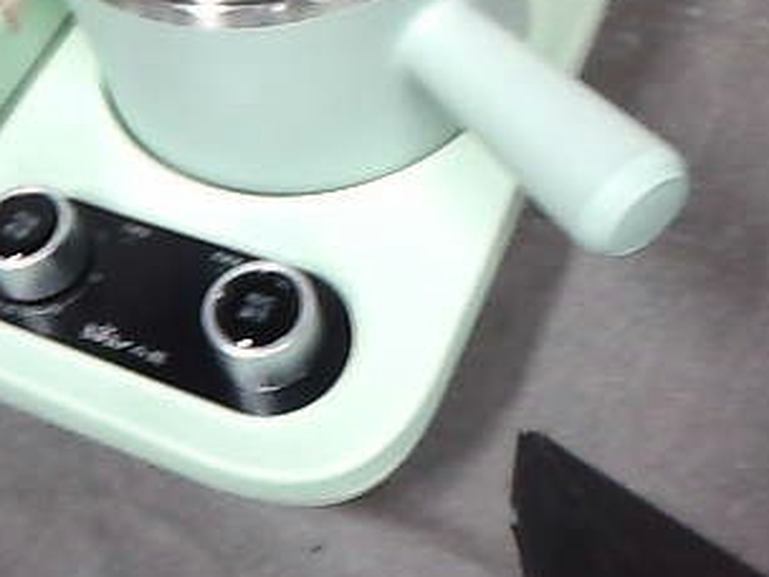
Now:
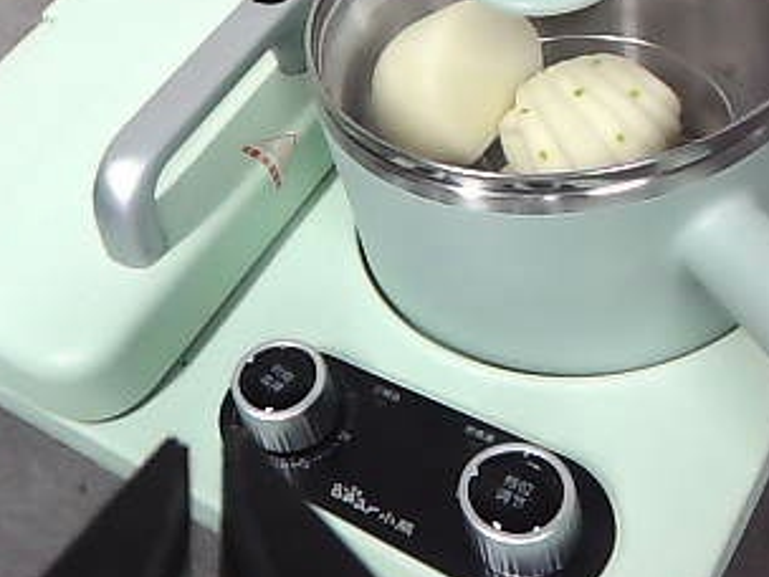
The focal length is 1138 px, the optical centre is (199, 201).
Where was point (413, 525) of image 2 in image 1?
[166, 353]
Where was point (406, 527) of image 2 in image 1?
[158, 357]
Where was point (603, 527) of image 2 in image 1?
[341, 331]
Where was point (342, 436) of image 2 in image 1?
[93, 277]
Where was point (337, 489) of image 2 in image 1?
[91, 329]
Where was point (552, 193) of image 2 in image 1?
[280, 1]
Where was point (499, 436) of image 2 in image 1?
[242, 258]
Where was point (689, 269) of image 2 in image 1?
[412, 72]
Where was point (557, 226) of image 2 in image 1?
[287, 37]
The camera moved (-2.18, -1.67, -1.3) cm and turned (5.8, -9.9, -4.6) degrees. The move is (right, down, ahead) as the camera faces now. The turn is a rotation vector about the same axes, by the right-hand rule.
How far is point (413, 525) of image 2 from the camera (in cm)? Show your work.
In image 1: (166, 353)
Lens distortion: small
Without the rotation = (166, 353) rotated by (-5.8, 9.9, 4.6) degrees = (348, 479)
Parallax in x = 348 − 413 = -65 px
Pixels from centre = 348 − 199 = 149 px
Depth = (focal length × move right − pixels from centre × move ahead) / parallax = (1138 × (-2.18) − 149 × (-1.3)) / (-65) = (-2480.84 − (-193.7)) / (-65) = -2287.14 / (-65) = 35.2 cm
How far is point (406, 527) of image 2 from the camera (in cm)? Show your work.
In image 1: (158, 357)
Lens distortion: small
Without the rotation = (158, 357) rotated by (-5.8, 9.9, 4.6) degrees = (339, 482)
Parallax in x = 339 − 406 = -67 px
Pixels from centre = 339 − 199 = 140 px
Depth = (focal length × move right − pixels from centre × move ahead) / parallax = (1138 × (-2.18) − 140 × (-1.3)) / (-67) = (-2480.84 − (-182)) / (-67) = -2298.84 / (-67) = 34.3 cm
